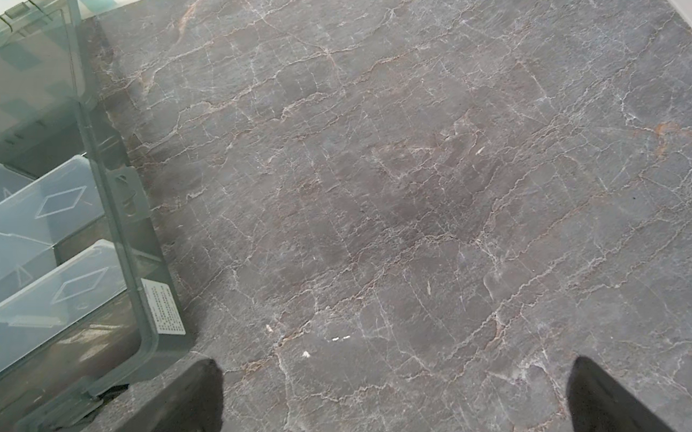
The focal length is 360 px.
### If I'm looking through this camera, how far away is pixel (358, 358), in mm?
Around 231 mm.

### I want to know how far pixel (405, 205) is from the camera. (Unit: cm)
Around 25.3 cm.

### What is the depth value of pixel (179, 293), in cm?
Around 27.4 cm.

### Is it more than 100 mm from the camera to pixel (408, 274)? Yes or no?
Yes.

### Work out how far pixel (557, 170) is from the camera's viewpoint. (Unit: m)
Around 0.233 m.

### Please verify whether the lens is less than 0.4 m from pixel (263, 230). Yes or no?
Yes.

